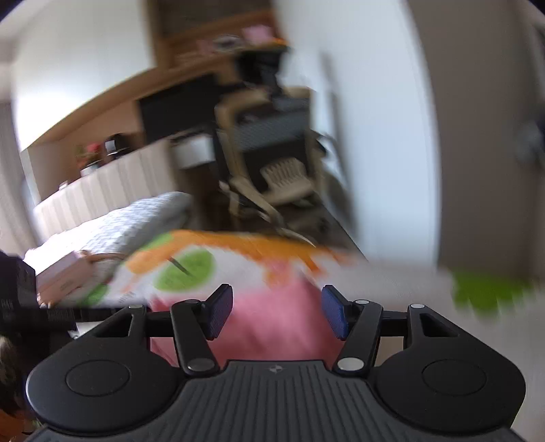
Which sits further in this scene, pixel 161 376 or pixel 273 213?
pixel 273 213

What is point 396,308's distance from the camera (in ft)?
0.85

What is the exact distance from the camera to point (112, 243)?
0.82 m

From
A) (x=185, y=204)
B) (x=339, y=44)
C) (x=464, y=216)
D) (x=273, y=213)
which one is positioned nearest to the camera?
(x=464, y=216)

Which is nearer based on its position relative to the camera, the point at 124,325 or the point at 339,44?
the point at 124,325

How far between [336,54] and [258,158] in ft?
1.88

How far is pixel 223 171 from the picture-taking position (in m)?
1.00

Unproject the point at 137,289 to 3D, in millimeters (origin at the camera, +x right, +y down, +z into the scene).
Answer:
(-309, 129, 487)

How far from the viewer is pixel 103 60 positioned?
113.6 cm

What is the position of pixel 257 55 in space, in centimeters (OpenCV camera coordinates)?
(-8.2, -71.5, 84.5)

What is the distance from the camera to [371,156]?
32.85 inches

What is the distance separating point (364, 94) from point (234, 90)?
4.318ft

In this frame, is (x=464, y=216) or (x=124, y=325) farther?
(x=464, y=216)

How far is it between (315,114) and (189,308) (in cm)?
147.9

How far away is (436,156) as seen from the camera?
473mm

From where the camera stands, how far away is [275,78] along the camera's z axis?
883mm

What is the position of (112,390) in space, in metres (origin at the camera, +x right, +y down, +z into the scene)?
(-0.037, 0.036, 0.039)

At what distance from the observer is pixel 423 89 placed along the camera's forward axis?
417 millimetres

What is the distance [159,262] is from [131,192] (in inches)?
46.09

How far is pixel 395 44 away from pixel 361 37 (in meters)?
0.18

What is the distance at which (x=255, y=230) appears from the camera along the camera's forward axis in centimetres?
166.6

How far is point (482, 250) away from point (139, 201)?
177.9 cm

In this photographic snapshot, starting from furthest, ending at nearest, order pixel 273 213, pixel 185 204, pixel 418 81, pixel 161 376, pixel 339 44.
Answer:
1. pixel 185 204
2. pixel 273 213
3. pixel 339 44
4. pixel 418 81
5. pixel 161 376
